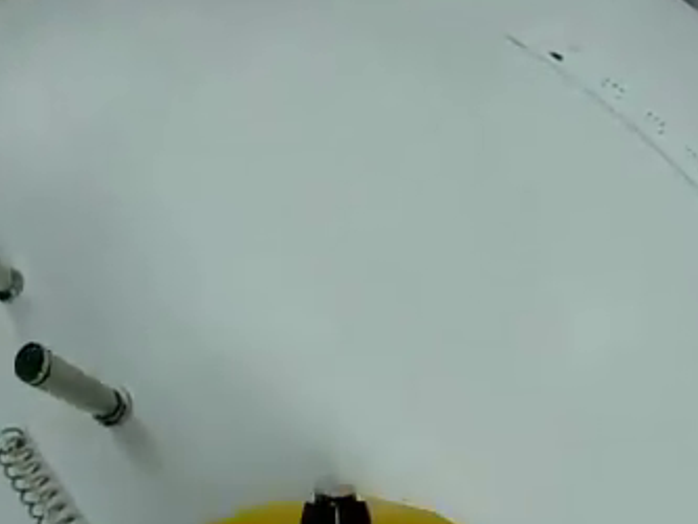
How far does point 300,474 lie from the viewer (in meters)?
0.139

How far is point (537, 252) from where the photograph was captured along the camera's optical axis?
7.77 inches

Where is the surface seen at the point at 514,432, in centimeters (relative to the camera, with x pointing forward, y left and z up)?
(15.4, -6.5, -6.4)

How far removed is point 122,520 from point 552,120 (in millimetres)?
306

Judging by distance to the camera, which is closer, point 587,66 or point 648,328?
point 648,328

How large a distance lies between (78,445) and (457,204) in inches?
7.63

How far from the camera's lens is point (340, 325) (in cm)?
16.9

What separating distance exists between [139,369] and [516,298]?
0.158 metres

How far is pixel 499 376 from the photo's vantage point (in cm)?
16.5

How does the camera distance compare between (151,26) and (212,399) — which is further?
(151,26)

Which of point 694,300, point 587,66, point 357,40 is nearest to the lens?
point 694,300

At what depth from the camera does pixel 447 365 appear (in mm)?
165

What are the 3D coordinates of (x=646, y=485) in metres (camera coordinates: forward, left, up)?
(0.145, -0.134, -0.092)

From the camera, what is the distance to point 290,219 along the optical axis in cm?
19.2

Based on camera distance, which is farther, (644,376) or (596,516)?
(644,376)

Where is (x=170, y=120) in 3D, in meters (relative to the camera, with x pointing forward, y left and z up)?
(0.219, 0.094, 0.079)

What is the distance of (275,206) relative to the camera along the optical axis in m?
0.195

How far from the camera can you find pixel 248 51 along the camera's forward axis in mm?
255

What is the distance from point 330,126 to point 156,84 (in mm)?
111

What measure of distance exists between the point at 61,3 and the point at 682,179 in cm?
53.7

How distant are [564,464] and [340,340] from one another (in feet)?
0.341

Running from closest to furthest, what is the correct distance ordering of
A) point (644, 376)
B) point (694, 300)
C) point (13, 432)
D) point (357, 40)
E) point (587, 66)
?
point (13, 432)
point (644, 376)
point (694, 300)
point (357, 40)
point (587, 66)

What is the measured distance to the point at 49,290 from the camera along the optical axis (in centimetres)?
16.4
